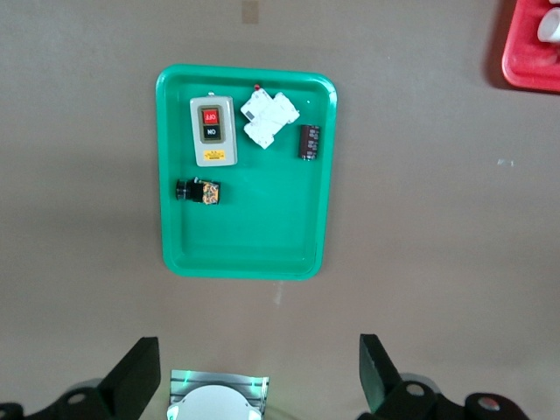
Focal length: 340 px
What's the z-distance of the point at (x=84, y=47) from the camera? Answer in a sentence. The camera is separated from the point at (x=84, y=47) by 48.5 cm.
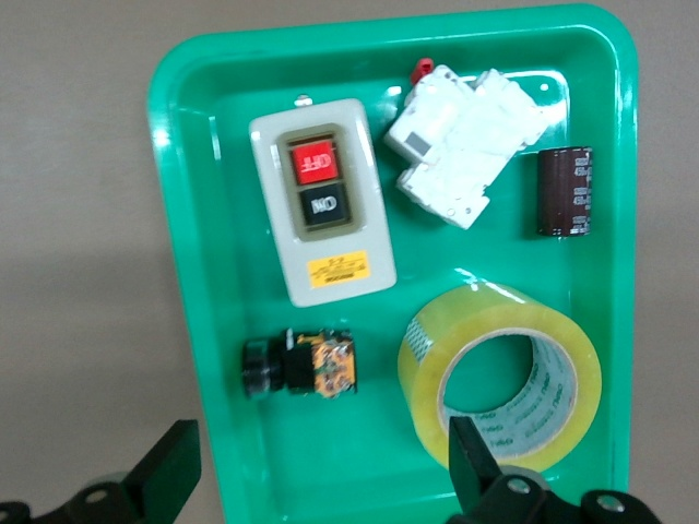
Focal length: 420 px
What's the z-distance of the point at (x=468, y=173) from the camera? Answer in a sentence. The camera is separated from the point at (x=468, y=173) by 22.5 cm.
